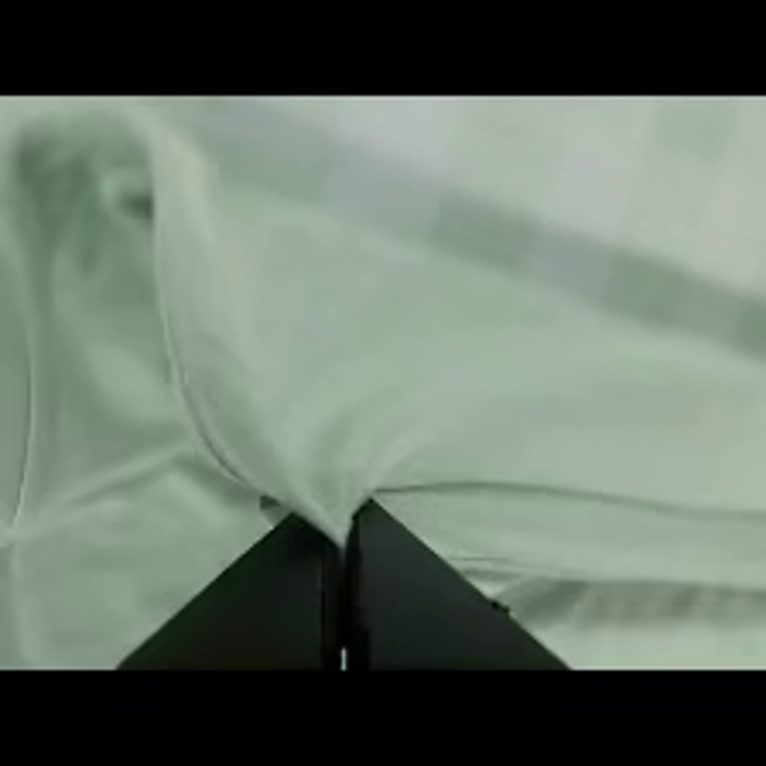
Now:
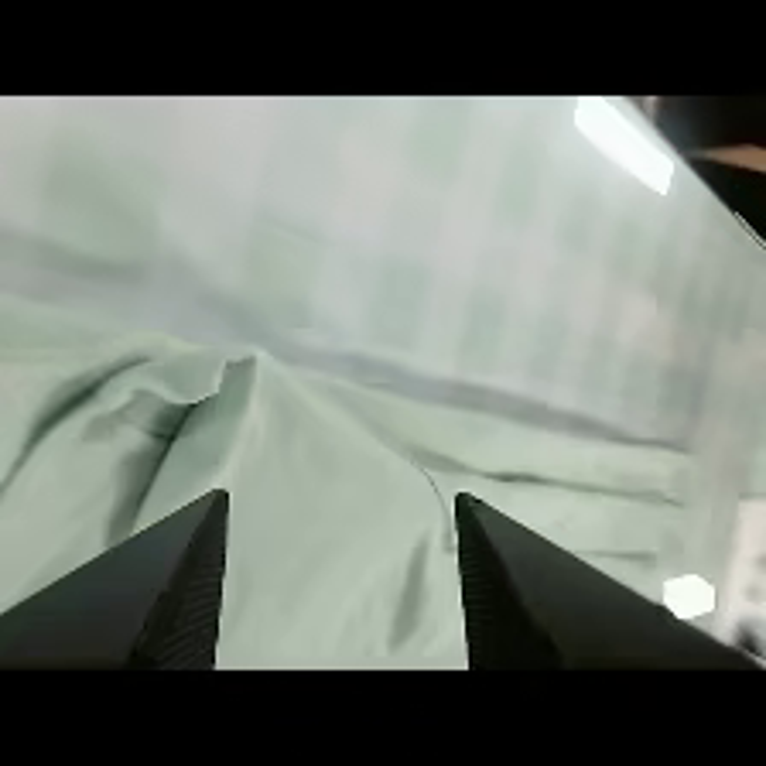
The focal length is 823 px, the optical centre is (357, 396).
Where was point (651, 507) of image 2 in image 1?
out of view
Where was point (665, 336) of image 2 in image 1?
out of view
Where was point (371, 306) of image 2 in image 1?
[601, 281]
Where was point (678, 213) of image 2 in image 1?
out of view
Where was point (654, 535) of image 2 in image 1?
out of view
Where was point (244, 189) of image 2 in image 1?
[431, 139]
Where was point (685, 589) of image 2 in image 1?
out of view
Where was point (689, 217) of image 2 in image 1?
out of view
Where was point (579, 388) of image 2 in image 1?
out of view
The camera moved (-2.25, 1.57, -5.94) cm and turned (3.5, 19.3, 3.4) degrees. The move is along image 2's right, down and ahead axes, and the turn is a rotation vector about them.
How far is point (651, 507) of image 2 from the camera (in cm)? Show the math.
Match in image 1: out of view, so can't triangulate
Depth: about 65.8 cm
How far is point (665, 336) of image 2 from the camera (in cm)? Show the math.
Match in image 1: out of view, so can't triangulate
Depth: about 61.1 cm
